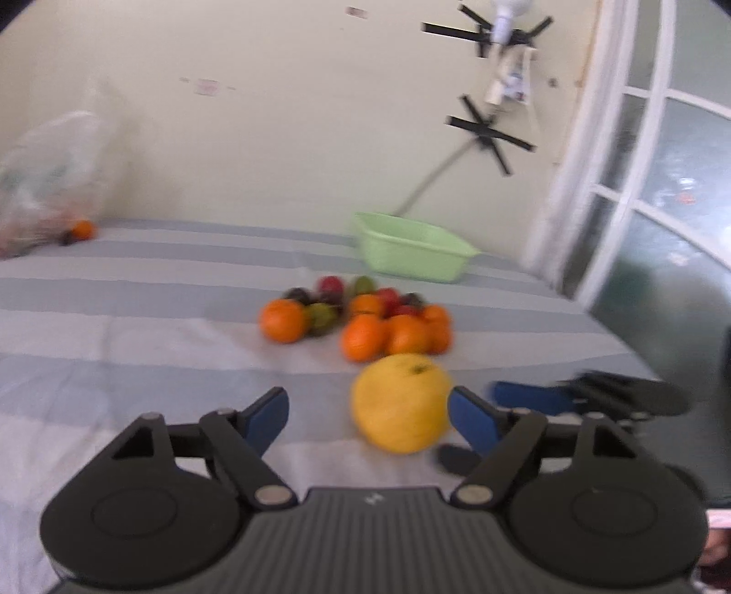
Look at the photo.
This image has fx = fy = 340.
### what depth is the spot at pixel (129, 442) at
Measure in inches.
3 in

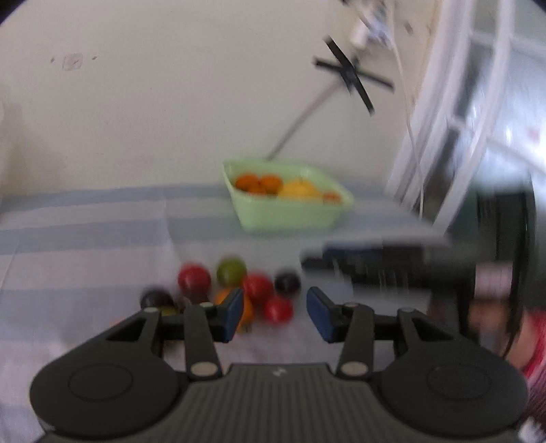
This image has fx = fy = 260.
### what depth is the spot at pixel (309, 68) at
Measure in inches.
15 in

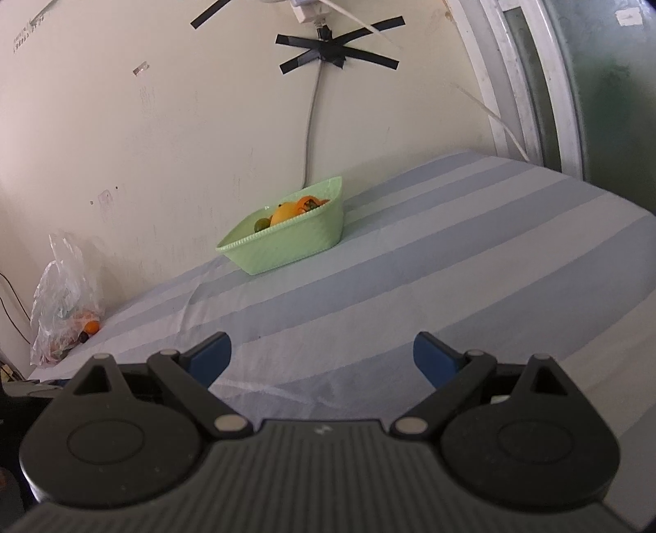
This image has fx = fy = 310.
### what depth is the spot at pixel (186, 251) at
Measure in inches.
22 in

